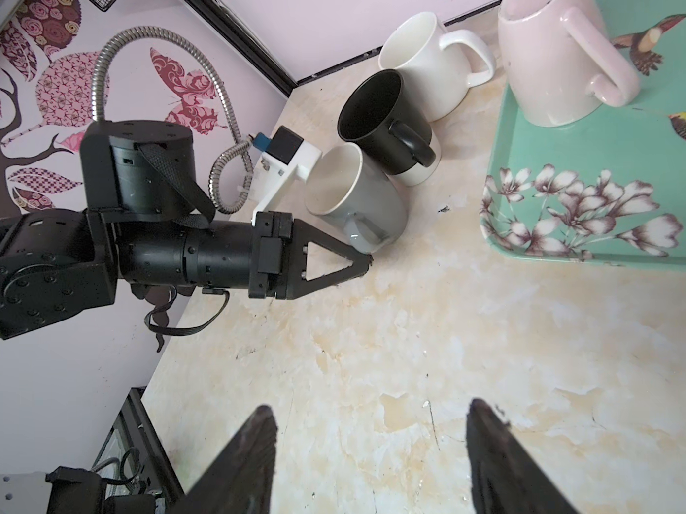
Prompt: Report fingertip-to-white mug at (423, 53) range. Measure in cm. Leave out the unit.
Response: 35.6

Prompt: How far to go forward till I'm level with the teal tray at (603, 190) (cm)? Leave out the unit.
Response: 18.3

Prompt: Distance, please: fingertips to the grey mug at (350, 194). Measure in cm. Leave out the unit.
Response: 23.0

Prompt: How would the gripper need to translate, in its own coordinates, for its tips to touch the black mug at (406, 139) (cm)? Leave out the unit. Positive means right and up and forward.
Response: (4.0, 1.8, 25.8)

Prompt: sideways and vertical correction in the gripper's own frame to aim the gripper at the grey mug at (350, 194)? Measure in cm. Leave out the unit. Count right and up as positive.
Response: (-1.3, -2.3)

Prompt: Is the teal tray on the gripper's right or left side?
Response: right

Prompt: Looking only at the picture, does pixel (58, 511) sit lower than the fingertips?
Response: yes

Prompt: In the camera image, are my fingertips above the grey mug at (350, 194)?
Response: no

